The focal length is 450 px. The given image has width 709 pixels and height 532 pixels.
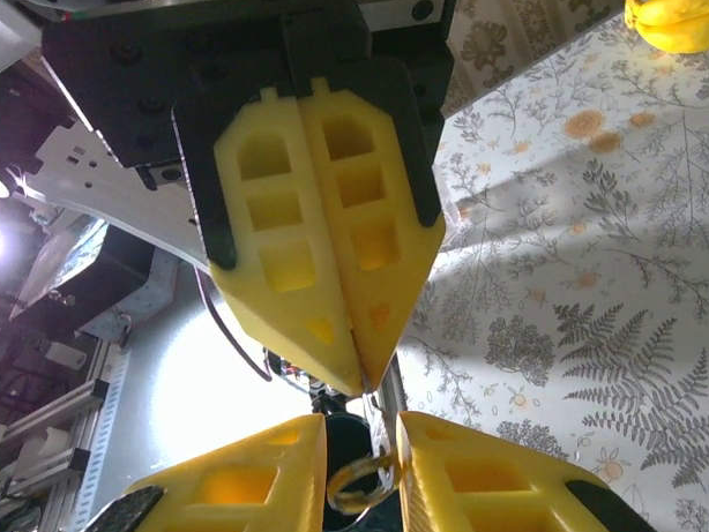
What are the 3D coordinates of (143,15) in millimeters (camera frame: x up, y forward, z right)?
(54, 96, -45)

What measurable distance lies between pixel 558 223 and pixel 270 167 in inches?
15.99

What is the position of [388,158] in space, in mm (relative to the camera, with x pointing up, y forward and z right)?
(23, 96, 7)

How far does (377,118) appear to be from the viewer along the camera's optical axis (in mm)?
96

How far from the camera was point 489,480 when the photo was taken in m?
0.073

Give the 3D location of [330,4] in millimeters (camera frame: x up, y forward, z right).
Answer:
(59, 101, -5)

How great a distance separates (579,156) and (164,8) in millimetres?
465

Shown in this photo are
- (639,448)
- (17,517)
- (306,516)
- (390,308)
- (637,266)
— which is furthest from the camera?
(17,517)

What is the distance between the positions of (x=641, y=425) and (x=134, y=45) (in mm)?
371

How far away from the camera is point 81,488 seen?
2.161 feet

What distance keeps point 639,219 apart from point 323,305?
0.403 meters

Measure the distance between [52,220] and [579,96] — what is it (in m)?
1.250

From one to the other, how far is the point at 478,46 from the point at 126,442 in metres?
0.766

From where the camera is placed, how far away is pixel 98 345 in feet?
2.825

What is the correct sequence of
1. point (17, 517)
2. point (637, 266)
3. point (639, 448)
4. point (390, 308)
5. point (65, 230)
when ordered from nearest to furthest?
point (390, 308)
point (639, 448)
point (637, 266)
point (17, 517)
point (65, 230)

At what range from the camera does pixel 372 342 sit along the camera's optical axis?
0.303 ft

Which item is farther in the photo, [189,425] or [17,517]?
[17,517]

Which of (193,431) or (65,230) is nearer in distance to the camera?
(193,431)

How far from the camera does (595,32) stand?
547 mm

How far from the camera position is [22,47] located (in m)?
0.220

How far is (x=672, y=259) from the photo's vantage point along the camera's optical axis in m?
0.362

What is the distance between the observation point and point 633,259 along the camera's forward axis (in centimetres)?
38.0

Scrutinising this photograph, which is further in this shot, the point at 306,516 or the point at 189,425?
the point at 189,425
